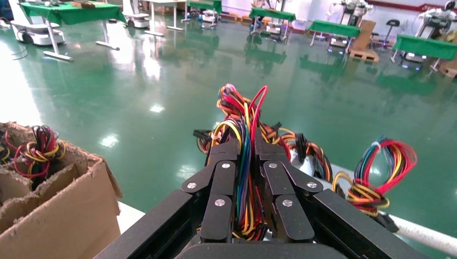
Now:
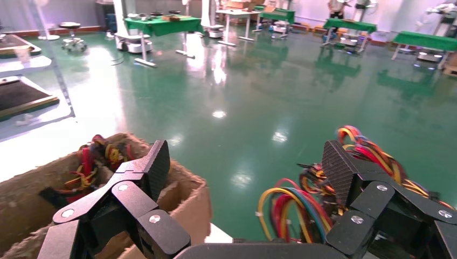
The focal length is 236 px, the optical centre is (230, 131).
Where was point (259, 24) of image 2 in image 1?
[187, 13]
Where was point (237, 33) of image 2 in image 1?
[165, 23]
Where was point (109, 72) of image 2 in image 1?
[10, 68]
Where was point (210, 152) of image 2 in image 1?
[143, 145]
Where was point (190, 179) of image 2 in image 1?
[86, 158]
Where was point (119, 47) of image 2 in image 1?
[19, 38]
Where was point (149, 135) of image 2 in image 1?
[69, 135]
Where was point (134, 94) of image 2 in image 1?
[47, 92]
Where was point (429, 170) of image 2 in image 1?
[342, 138]
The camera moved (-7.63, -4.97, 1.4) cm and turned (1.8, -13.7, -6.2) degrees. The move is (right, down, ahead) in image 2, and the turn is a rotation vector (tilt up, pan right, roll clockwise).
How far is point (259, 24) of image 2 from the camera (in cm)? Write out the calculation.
Match in image 1: (187, 13)
Lens distortion: small
Without the rotation = (187, 13) rotated by (-1.8, 13.7, 6.2) degrees = (256, 22)
Shift in x = 256 − 259 = -3 px, too small to triangulate
Estimated depth ≈ 666.2 cm
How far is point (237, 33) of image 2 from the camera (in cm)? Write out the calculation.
Match in image 1: (165, 23)
Lens distortion: small
Without the rotation = (165, 23) rotated by (-1.8, 13.7, 6.2) degrees = (234, 32)
Shift in x = 234 − 237 = -3 px, too small to triangulate
Estimated depth ≈ 592.6 cm
